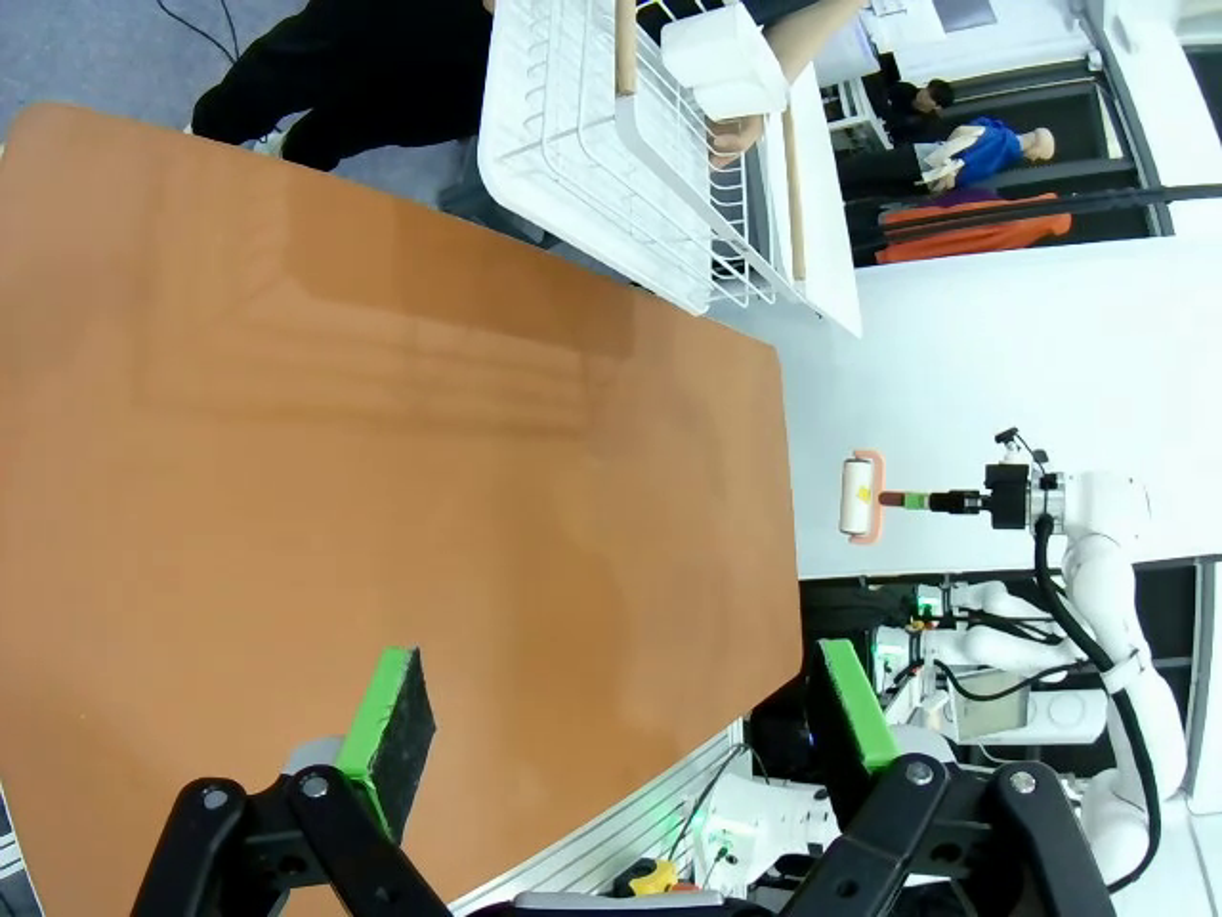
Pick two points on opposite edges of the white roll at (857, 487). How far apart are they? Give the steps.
Physical size ≈ 10.8 cm
Edge pixels: (857, 459), (857, 533)
Size in pixels = 533 − 459 = 74 px
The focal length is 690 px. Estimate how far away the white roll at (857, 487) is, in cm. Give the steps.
Distance from the camera = focal length × physical size ÷ size in pixels = 690 × 10.8 ÷ 74 = 100.7 cm
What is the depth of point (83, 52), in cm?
88.3
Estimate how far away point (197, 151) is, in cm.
37.8
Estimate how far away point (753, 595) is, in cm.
104.8
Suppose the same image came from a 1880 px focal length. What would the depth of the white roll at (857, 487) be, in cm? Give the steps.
Distance from the camera = focal length × physical size ÷ size in pixels = 1880 × 10.8 ÷ 74 = 274.4 cm
